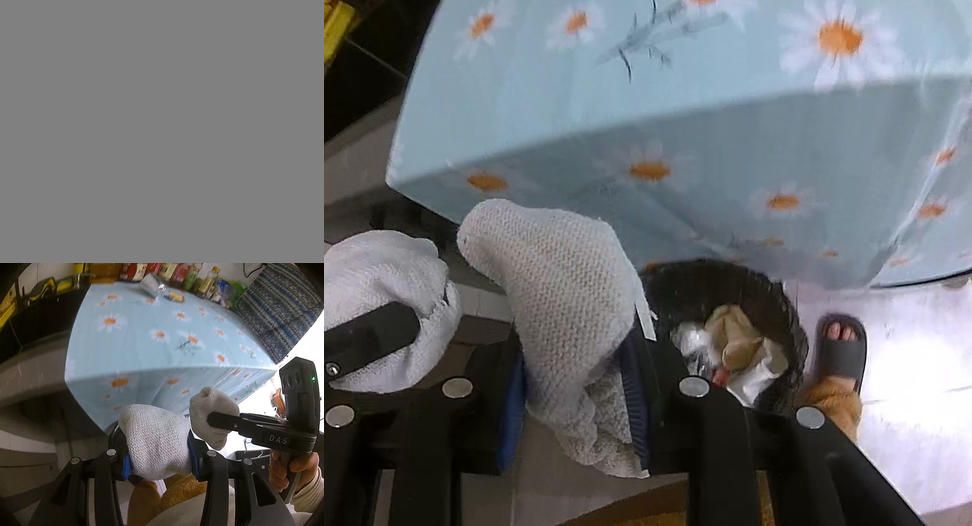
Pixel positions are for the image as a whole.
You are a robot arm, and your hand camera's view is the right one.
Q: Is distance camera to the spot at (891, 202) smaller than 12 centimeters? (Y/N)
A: N
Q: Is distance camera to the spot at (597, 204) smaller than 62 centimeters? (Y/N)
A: Y
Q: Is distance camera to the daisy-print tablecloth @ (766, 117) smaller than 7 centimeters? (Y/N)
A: N
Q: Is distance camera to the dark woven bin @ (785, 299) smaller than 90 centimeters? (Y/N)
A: Y
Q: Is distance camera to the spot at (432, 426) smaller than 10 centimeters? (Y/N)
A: Y
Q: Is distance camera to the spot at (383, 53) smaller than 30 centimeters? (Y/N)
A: N
